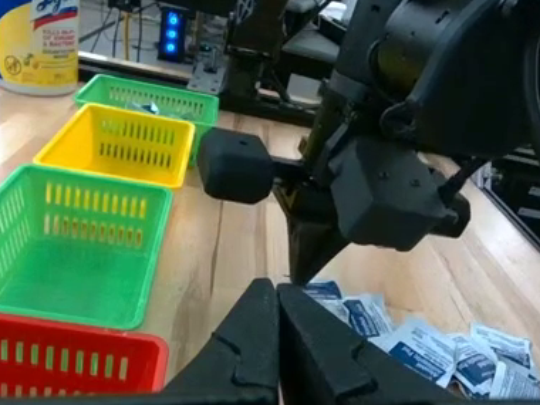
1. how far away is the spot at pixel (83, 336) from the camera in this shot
Roughly 21.3 cm
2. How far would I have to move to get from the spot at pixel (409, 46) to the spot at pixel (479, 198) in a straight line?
Roughly 51.5 cm
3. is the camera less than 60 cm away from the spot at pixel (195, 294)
Yes
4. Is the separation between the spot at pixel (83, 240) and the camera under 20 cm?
No
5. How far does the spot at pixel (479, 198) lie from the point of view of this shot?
Roughly 66.7 cm
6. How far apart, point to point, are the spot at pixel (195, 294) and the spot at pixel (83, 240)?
Roughly 10.6 cm
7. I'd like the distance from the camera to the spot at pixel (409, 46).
Roughly 21.1 cm
